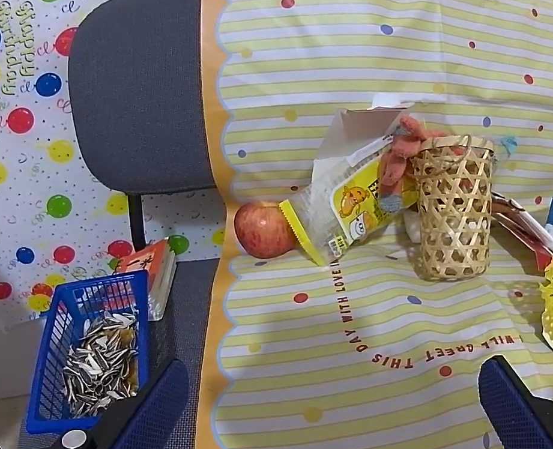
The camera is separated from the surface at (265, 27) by thirty-eight centimetres.
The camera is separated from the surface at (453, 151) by thirty-two centimetres.
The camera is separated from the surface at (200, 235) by sixty-six centimetres.
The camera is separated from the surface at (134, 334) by thirty-two centimetres.
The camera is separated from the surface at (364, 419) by twenty-five centimetres.
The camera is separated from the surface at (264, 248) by forty-four centimetres.
